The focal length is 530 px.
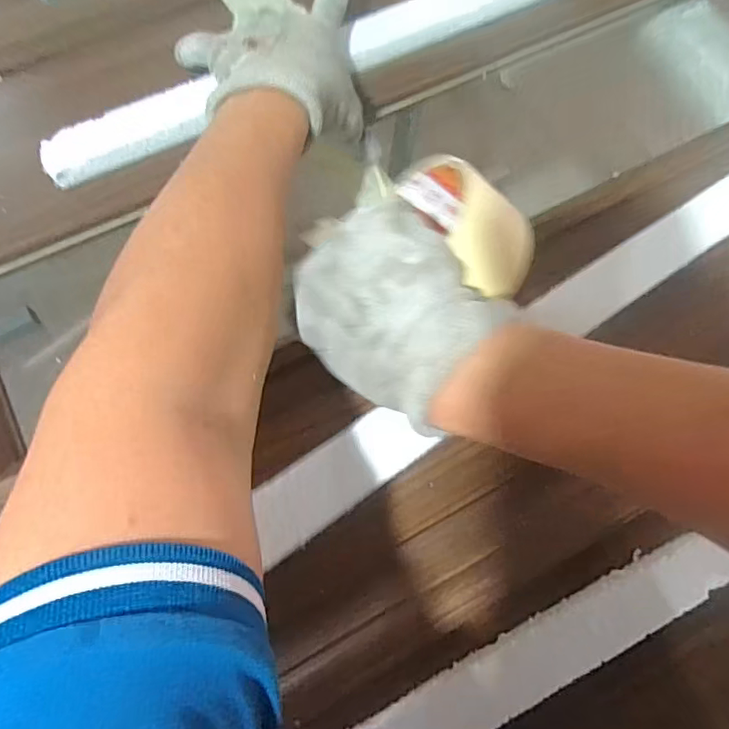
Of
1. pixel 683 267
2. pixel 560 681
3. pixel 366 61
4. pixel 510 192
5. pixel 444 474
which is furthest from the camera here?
pixel 510 192

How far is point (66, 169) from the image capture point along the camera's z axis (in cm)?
34.4

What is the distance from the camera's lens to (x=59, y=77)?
0.42 m

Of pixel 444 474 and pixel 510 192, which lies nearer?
pixel 444 474

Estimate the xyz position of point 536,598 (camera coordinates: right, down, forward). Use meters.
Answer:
(0.091, 0.125, 0.287)

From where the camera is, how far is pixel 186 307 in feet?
0.60

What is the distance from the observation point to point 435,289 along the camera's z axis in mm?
227

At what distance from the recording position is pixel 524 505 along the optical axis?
29.8cm

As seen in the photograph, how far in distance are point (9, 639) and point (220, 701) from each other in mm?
52

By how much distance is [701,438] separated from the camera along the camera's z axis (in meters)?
0.18

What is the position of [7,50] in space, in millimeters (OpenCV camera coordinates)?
(-270, -237, 394)

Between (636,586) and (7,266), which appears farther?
(7,266)

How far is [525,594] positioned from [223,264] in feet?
0.75

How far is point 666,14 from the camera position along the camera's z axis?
0.51 meters

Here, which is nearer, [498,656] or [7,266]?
[498,656]

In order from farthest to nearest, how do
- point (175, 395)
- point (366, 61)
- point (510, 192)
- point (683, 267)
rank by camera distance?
point (510, 192), point (366, 61), point (683, 267), point (175, 395)

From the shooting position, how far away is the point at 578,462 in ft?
0.66

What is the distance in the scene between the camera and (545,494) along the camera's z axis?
0.984ft

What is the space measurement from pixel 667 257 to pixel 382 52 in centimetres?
24.9

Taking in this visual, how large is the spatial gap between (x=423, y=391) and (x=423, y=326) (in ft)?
0.09

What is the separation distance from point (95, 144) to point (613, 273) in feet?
1.13

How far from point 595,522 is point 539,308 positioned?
0.13m

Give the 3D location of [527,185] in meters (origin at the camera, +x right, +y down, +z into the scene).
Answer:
(0.432, -0.475, 1.434)
